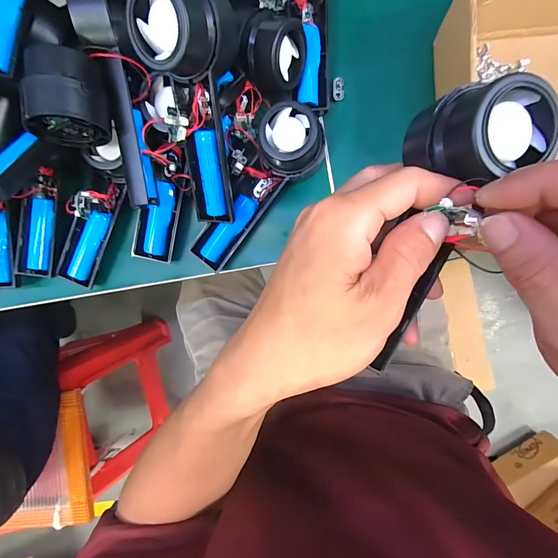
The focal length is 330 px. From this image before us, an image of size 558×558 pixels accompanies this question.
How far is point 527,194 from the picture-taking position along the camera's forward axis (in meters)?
0.13

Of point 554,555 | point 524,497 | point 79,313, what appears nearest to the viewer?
point 554,555

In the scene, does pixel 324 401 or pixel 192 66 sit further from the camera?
pixel 324 401

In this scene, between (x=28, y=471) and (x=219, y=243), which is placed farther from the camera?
(x=28, y=471)

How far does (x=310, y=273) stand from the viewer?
0.14 m

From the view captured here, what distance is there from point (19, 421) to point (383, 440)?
0.52m

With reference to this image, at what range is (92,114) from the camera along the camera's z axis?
22.6 cm

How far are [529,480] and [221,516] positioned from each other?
94.8cm

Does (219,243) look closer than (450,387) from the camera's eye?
Yes

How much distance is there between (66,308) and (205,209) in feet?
3.00

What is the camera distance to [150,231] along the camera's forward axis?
307mm

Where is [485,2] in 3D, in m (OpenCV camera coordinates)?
(0.175, -0.235, 0.277)

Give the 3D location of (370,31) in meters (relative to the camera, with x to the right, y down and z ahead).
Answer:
(0.086, -0.232, 0.307)

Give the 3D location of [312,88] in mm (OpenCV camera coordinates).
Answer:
(31, -175, 299)

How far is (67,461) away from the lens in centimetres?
56.7

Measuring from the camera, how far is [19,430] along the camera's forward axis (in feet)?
1.59

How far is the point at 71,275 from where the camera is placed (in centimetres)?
31.2

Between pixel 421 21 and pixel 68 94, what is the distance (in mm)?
305

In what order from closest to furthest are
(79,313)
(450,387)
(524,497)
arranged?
(450,387) < (524,497) < (79,313)

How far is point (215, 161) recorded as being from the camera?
0.851 ft

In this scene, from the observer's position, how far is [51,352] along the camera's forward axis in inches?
22.72

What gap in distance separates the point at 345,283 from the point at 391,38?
28.9 cm

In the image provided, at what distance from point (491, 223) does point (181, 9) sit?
20.8 cm
